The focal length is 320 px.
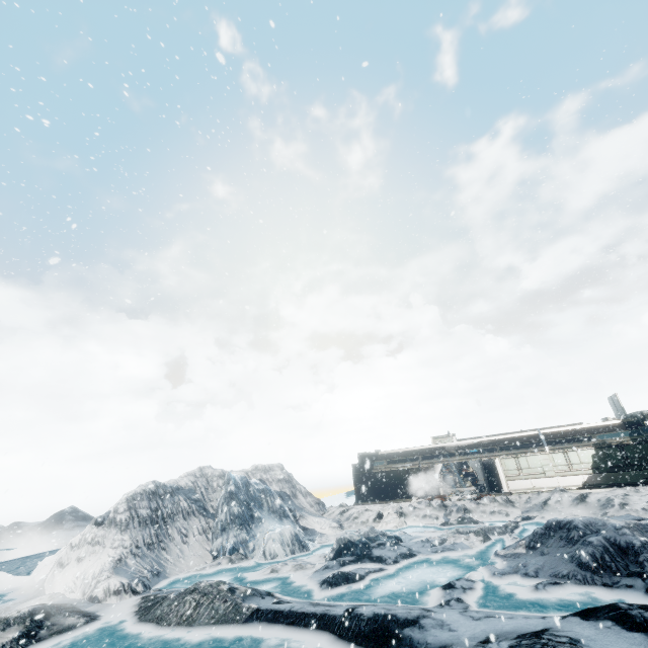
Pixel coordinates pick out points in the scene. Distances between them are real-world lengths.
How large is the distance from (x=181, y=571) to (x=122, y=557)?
3423 mm

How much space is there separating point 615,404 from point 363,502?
2608cm

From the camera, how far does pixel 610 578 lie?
1102 centimetres

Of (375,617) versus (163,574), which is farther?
(163,574)

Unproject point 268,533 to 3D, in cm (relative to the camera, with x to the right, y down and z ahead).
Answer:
(-360, 1365, 2116)

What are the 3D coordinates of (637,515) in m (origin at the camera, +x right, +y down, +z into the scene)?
(18.27, 11.19, 18.89)

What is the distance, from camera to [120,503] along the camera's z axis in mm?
20969

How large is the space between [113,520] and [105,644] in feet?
32.4

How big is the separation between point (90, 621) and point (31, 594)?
28.1 feet

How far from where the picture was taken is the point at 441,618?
31.0 ft

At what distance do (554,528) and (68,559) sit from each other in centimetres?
2568

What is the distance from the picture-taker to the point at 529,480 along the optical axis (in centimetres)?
2688

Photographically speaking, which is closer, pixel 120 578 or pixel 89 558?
pixel 120 578

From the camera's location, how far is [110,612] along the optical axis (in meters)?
14.1

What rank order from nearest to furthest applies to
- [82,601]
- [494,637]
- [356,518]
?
[494,637] → [82,601] → [356,518]

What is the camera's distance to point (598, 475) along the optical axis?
81.6 feet

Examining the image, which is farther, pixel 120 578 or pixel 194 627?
pixel 120 578

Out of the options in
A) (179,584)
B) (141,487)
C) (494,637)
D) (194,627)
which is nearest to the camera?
(494,637)

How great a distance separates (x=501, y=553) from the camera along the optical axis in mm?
15188

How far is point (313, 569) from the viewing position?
16.5m

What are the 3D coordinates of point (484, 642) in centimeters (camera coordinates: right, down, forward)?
(387, 768, 782)

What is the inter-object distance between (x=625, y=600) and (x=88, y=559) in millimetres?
24347

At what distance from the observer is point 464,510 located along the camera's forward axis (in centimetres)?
2442
